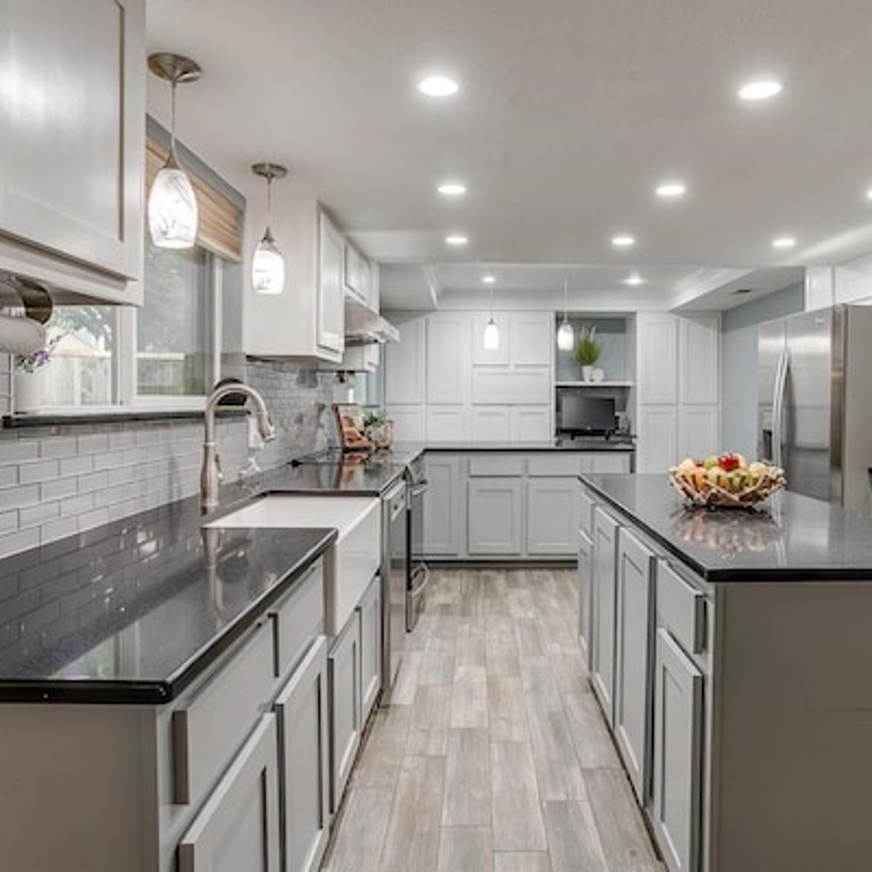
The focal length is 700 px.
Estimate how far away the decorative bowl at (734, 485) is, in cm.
229.7
